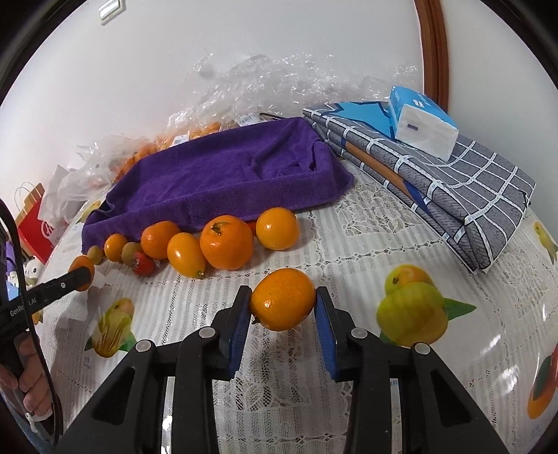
What depth would a depth sensor at the camera report for the spot at 295,312? (in metres) Just the number.

0.100

What depth would a depth sensor at the camera report for the spot at 270,108? (in metres) Just the number.

0.373

What depth would a depth sensor at the camera report for the spot at 265,232? (in metres) Just the number.

0.160

What depth would a depth sensor at the camera report for the spot at 150,150? (in metres) Just the number.

0.428

What depth would a depth sensor at the camera report for the spot at 275,60? (in metres) Just the number.

0.366

